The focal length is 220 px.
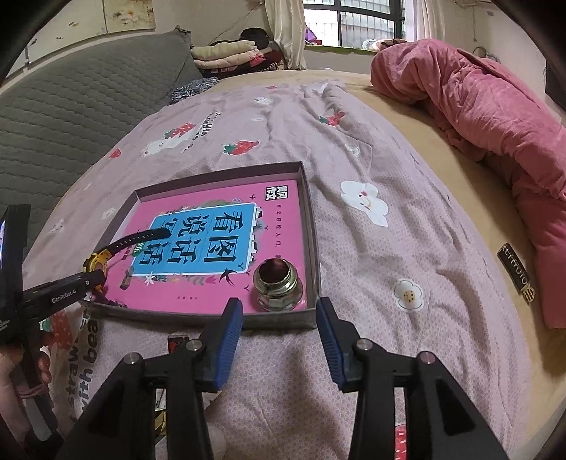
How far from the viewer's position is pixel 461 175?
325 mm

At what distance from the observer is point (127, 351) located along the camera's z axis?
171 millimetres

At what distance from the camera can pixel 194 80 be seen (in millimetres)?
1140

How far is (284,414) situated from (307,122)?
1.752ft

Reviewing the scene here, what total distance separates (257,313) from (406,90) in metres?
0.814

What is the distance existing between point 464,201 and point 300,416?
40.0 cm

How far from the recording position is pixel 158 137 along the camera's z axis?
0.514 metres

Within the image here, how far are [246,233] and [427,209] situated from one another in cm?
24.1

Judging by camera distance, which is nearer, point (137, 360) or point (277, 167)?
point (137, 360)

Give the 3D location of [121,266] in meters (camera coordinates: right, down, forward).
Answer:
(-0.222, 0.026, 0.241)

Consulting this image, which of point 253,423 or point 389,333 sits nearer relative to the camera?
point 253,423

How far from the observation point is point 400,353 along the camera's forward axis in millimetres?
154

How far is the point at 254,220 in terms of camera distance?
0.875ft

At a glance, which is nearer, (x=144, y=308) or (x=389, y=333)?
(x=389, y=333)

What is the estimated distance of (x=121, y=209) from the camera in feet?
0.945

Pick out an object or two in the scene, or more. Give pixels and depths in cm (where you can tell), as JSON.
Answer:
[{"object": "pink bedspread", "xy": [371, 283], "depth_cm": 20.6}, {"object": "rumpled red quilt", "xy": [487, 99]}]

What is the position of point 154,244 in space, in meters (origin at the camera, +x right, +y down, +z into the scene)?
(-0.173, -0.004, 0.261)

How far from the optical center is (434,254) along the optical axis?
0.680 ft
